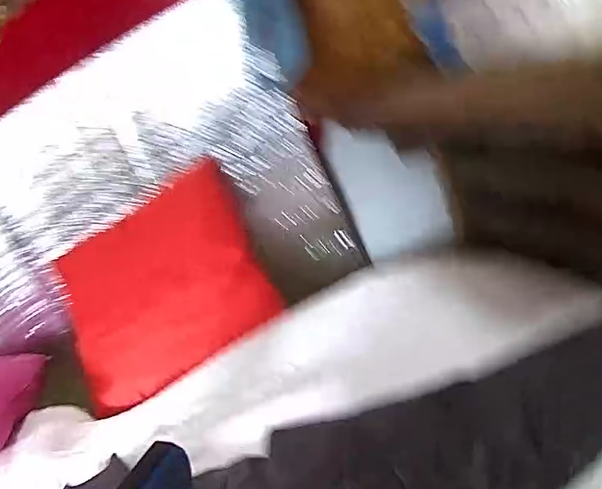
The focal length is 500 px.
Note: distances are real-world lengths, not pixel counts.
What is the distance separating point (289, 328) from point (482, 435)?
0.458 meters

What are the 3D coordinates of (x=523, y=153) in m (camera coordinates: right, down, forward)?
(0.399, -0.175, 0.844)

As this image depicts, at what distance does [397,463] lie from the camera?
0.304 m

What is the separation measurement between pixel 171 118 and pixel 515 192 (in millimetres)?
706

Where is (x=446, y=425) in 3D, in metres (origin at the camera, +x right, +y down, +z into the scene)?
(0.100, 0.127, 0.325)

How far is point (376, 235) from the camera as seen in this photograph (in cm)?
111.9

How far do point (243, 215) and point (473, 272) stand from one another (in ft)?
1.807

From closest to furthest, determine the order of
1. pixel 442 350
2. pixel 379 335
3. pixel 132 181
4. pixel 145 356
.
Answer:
pixel 442 350
pixel 379 335
pixel 145 356
pixel 132 181

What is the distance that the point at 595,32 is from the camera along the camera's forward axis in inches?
11.52

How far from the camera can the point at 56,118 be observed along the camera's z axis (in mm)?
941

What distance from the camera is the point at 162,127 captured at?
981 mm

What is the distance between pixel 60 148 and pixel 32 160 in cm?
7.0

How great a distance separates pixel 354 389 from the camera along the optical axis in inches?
20.04

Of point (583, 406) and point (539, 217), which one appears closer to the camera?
point (583, 406)

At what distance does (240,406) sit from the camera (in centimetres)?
59.2

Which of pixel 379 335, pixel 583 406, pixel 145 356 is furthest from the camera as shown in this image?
pixel 145 356

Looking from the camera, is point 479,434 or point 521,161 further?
point 521,161

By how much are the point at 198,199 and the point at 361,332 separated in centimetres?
48.3

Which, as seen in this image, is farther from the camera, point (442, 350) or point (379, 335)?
point (379, 335)

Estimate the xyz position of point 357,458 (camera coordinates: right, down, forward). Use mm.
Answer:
(35, 144, 316)

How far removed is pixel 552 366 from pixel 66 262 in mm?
965

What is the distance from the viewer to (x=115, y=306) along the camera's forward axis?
2.993ft

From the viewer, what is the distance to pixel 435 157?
108.8 centimetres
